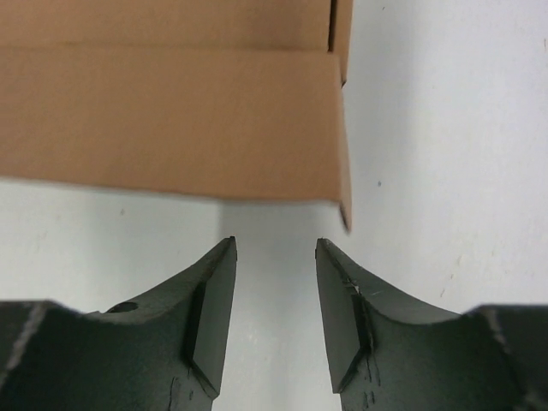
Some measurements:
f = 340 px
100 mm: is the spot at pixel (14, 190) farther than that from the camera? Yes or no?

yes

Let me know the depth of the spot at pixel (216, 110). In mm, please. Number only.

93

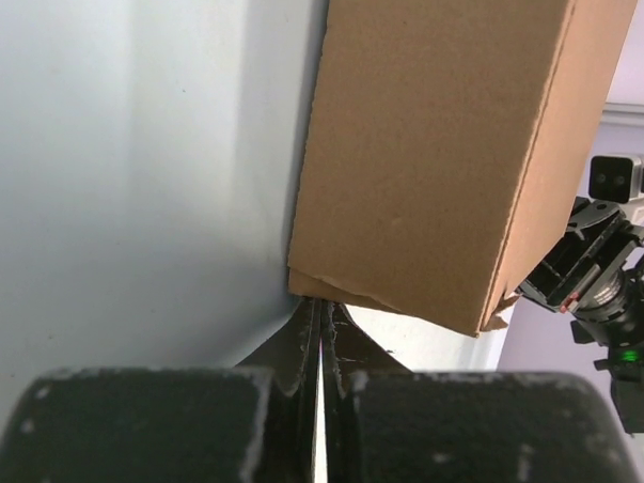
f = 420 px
160 mm: is the spot at pixel (427, 102) farther than that from the camera? Yes or no?

no

Let me know the depth of the spot at pixel (379, 150). In mm, please. Number only.

112

